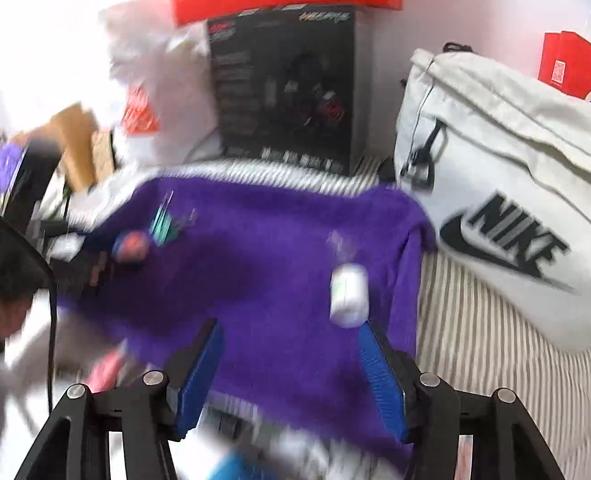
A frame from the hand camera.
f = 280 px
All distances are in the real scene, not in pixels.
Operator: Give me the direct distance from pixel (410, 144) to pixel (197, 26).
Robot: 37.1 centimeters
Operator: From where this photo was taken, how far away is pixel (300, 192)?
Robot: 28.8 centimeters
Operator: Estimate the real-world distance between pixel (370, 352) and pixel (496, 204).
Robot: 17.6 centimeters
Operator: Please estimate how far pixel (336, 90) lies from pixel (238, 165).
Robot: 19.8 centimeters
